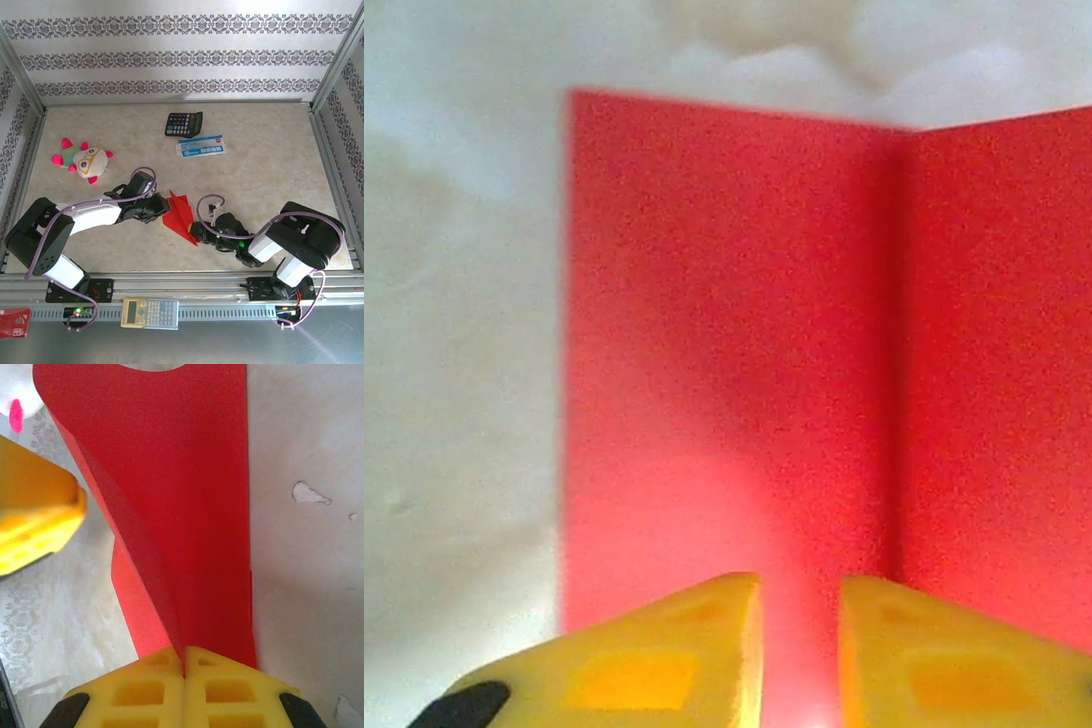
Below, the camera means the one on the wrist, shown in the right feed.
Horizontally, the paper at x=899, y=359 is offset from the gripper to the right.
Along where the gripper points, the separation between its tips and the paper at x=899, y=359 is 48 millimeters.
